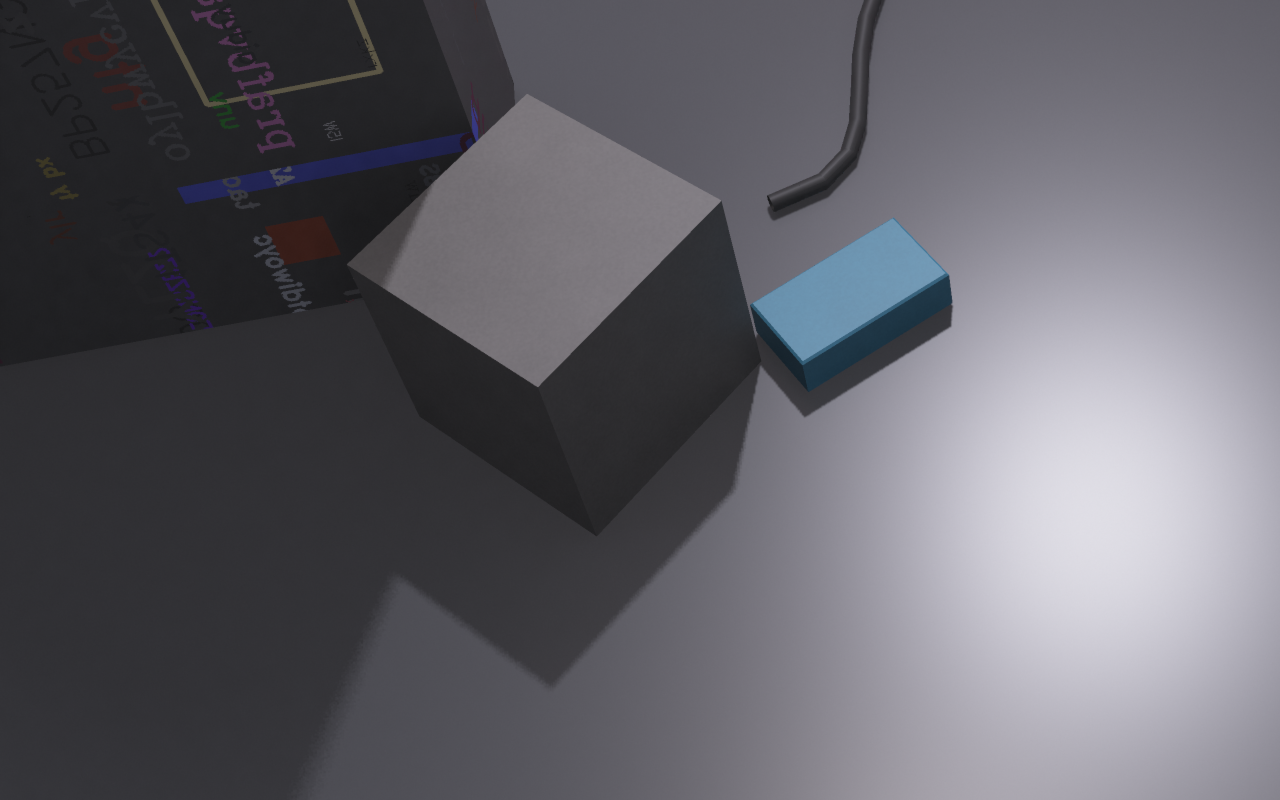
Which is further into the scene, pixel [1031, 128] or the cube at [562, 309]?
Pixel [1031, 128]

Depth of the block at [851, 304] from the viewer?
431mm

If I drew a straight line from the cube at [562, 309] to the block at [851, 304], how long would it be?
68mm

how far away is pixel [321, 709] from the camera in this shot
413mm

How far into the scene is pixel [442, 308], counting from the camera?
397mm

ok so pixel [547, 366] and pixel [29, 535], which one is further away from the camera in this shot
Pixel [29, 535]

